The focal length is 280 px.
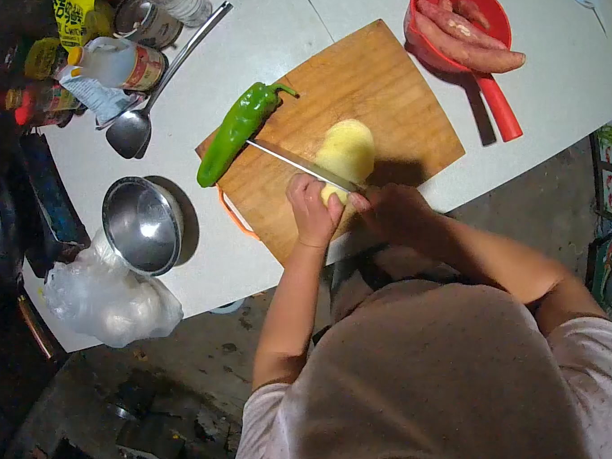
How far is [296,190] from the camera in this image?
381mm

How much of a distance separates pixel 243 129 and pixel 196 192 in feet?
0.558

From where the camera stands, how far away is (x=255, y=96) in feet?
1.195

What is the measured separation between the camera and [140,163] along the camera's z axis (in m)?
0.472

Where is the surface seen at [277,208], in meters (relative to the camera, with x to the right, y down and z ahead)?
(-0.049, -0.036, 0.474)

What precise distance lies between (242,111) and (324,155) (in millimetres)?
140

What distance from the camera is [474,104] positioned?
389 millimetres

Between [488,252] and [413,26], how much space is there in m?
0.326

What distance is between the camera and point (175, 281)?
57.7 cm

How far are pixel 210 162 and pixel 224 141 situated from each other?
0.047 meters

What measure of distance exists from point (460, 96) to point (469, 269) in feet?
1.039

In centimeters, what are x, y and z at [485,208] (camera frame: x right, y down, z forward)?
(91.2, -9.5, 118.1)

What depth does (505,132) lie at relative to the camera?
306 mm

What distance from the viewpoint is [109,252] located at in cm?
47.3

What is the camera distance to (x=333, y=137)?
0.391 metres

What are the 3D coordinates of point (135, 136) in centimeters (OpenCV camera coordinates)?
(-34.3, -18.0, 44.8)

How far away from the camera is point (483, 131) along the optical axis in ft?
1.324

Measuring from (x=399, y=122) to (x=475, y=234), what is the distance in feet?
0.748
